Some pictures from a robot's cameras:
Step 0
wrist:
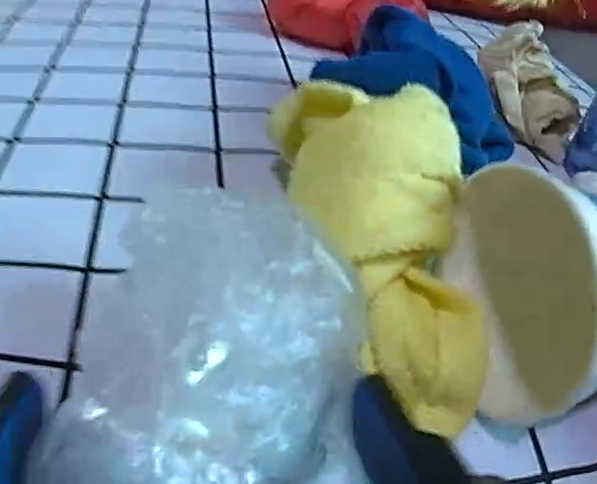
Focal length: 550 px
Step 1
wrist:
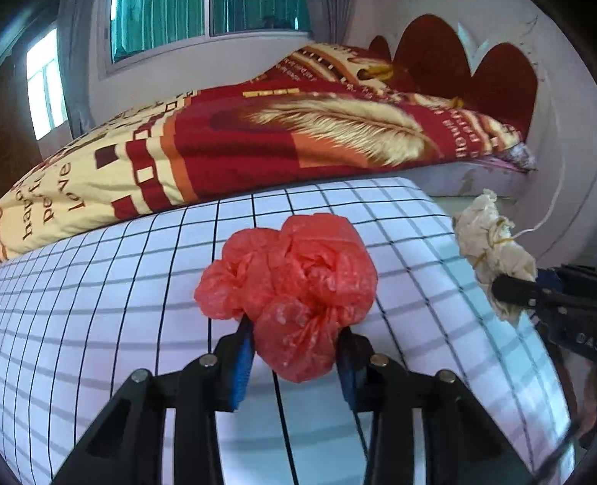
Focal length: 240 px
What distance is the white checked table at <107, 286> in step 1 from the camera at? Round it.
0.19 m.
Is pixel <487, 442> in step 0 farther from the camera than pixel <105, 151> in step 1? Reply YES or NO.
NO.
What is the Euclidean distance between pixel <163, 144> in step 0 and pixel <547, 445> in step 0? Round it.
0.19 m.
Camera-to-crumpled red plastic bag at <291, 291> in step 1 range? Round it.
0.09 m.
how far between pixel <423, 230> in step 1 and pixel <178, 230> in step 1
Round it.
0.29 m.
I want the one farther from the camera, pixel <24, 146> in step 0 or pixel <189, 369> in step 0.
Pixel <24, 146> in step 0.
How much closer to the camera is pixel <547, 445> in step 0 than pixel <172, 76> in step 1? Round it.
1.01 m.
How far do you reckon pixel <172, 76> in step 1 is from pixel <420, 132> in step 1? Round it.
1.67 m.
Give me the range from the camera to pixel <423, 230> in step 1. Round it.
0.25 m.
